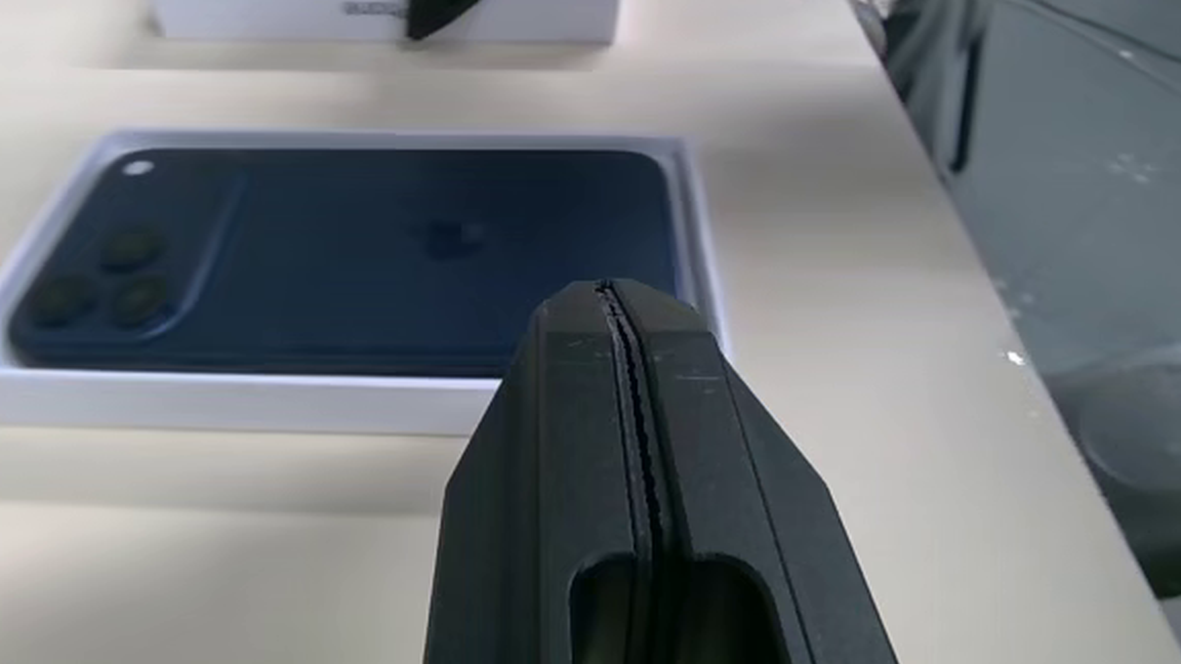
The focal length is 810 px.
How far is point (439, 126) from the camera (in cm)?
26.5
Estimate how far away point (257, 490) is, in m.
0.170
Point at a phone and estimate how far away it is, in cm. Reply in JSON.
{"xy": [470, 222], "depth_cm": 20.7}
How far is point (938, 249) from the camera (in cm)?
22.5
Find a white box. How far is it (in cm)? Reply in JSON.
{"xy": [1, 388], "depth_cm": 17.6}
